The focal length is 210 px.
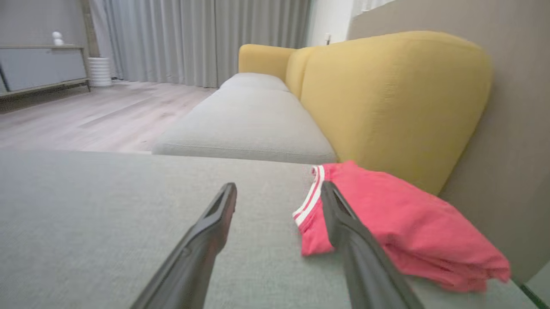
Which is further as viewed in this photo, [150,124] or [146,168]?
[150,124]

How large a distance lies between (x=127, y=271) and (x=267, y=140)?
0.497 meters

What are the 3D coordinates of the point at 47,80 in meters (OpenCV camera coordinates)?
(-2.113, -0.854, 1.844)

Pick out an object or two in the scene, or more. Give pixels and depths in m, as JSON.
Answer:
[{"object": "backrest", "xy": [386, 99], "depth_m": 0.513}]

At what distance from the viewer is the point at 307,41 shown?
122.21 inches

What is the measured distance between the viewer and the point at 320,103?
0.993 m

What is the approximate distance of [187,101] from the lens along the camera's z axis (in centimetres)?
239.8

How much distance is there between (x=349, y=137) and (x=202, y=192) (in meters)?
0.480

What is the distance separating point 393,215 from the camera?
237mm

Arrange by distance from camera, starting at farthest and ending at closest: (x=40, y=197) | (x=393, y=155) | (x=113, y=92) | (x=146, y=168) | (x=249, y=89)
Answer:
1. (x=113, y=92)
2. (x=249, y=89)
3. (x=393, y=155)
4. (x=146, y=168)
5. (x=40, y=197)

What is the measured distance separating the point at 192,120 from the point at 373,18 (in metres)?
1.200

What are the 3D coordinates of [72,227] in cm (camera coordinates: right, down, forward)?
(-23.0, 6.3, 23.1)

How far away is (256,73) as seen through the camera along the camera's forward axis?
2.560m

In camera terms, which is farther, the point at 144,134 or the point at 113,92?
the point at 113,92

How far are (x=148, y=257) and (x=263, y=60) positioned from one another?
2.672 m

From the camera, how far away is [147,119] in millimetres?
1722

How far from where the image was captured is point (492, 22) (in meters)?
0.510

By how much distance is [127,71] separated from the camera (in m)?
3.193
